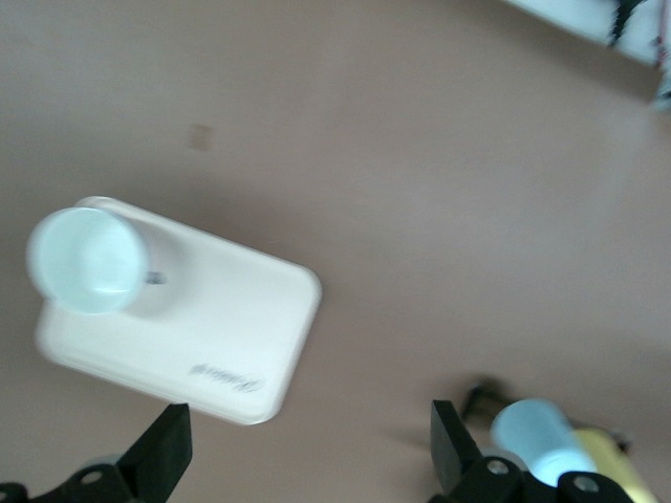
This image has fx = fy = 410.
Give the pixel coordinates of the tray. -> 210,334
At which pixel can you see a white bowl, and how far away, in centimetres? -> 89,261, 48 centimeters
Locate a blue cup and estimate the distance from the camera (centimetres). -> 534,436, 43 centimeters
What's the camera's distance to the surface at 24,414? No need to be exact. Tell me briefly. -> 53 centimeters, roughly.
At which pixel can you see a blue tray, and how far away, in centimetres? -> There isn't a blue tray in this view.
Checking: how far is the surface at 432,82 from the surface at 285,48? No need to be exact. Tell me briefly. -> Approximately 18 centimeters.
